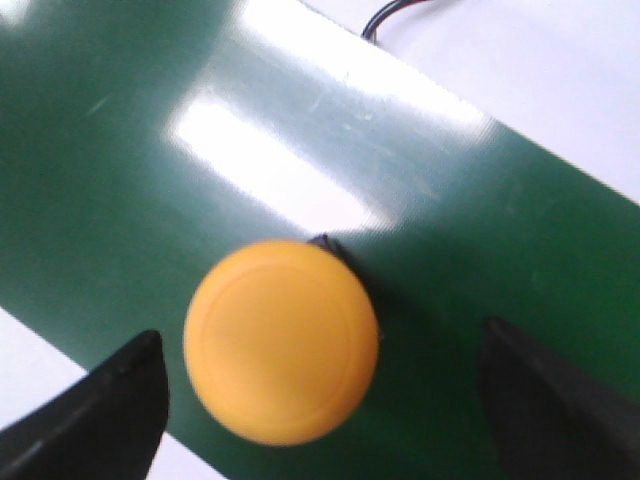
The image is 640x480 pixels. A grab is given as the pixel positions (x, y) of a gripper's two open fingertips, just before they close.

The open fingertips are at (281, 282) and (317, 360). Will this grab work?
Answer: No

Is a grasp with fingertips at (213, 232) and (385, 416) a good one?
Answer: Yes

